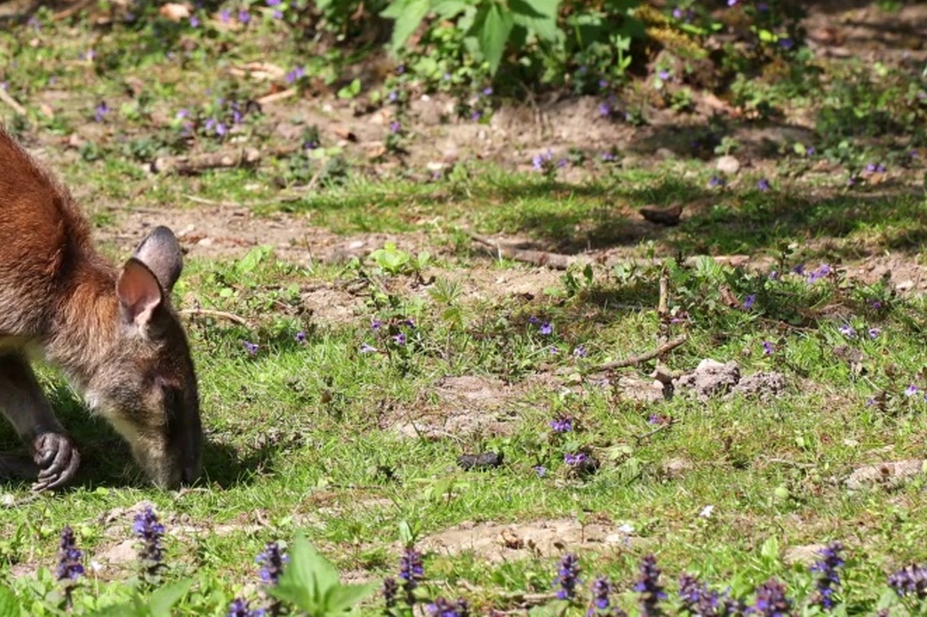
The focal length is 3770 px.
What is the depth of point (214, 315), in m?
11.883
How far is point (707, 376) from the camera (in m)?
10.461
